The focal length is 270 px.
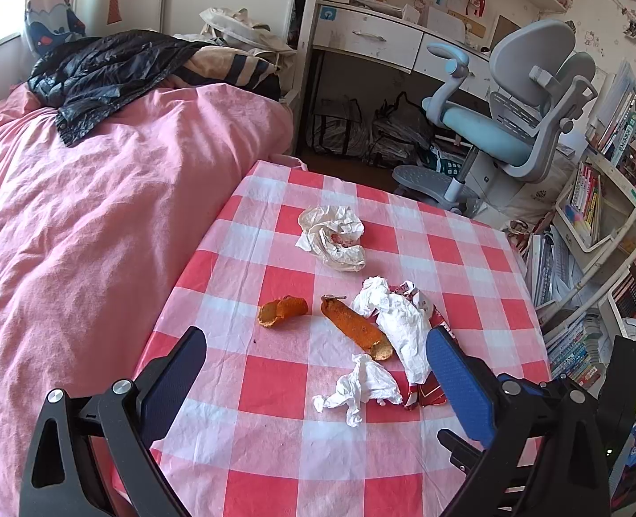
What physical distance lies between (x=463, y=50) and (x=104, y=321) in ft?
4.229

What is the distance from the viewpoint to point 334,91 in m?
1.379

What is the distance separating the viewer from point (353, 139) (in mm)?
1305

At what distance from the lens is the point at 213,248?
301 millimetres

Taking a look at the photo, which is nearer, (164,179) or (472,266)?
(164,179)

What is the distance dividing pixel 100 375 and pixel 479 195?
4.294ft

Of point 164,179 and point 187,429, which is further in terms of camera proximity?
point 164,179

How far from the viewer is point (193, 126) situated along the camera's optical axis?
1.318 feet

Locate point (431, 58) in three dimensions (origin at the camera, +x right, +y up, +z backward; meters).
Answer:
(0.449, 0.777, -0.792)

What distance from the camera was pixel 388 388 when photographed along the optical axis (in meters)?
0.223

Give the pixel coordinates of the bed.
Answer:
(71, 230)

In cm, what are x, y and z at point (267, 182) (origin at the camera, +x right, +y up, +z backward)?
(-7.8, 11.6, -40.3)

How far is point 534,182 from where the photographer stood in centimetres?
57.2

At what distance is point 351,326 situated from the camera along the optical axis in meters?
0.262

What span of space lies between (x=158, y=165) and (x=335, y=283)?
0.936ft

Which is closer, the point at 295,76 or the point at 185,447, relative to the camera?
the point at 185,447

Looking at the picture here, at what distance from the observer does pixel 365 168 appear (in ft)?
4.507
